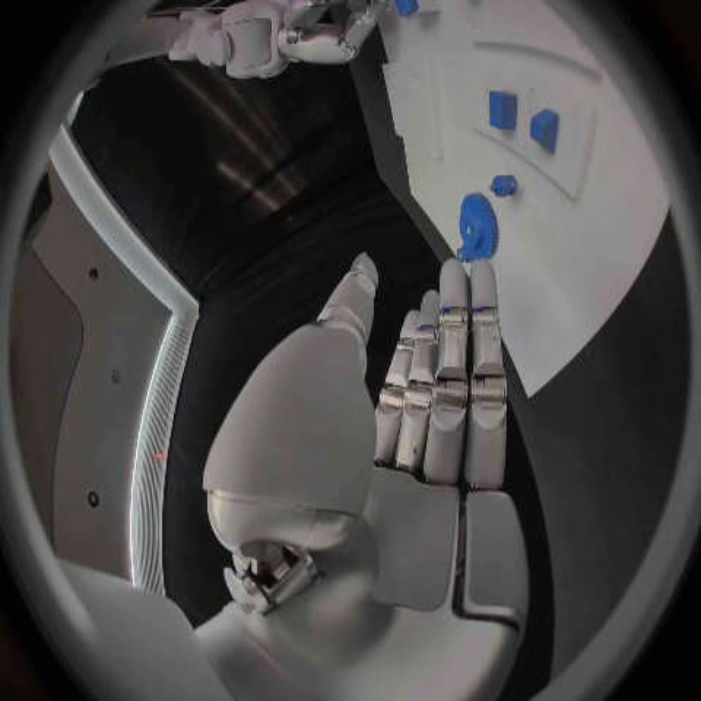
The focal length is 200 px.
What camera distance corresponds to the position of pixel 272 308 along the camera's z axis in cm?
92.4

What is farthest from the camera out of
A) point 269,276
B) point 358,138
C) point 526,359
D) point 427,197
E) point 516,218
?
point 269,276

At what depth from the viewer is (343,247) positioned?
0.877 meters

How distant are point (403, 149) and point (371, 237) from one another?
1.844ft

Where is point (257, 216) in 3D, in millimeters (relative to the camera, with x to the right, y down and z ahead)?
(-575, -638, 1002)

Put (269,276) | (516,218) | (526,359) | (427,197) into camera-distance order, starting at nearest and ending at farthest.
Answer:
(516,218) < (526,359) < (427,197) < (269,276)

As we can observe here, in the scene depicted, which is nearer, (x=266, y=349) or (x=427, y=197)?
(x=427, y=197)

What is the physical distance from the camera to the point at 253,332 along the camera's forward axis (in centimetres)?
93.1

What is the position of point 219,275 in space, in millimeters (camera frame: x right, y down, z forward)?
(-959, -431, 1190)

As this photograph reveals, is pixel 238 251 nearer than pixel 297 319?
No

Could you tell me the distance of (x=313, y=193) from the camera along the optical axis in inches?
37.68

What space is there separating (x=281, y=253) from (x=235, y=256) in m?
0.399

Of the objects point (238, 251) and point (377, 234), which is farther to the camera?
point (238, 251)

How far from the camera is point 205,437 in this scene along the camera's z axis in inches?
34.29

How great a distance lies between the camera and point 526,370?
0.564 feet

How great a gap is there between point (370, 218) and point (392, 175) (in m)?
0.485

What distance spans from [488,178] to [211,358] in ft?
4.397

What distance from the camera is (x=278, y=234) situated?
104.8 centimetres

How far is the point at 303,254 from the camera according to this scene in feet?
3.141

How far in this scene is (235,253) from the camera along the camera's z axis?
113.4 cm

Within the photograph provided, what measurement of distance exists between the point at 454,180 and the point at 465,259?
0.081 metres

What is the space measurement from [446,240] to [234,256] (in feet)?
4.380

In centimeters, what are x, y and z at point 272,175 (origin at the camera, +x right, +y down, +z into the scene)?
(-43.4, -74.1, 84.7)
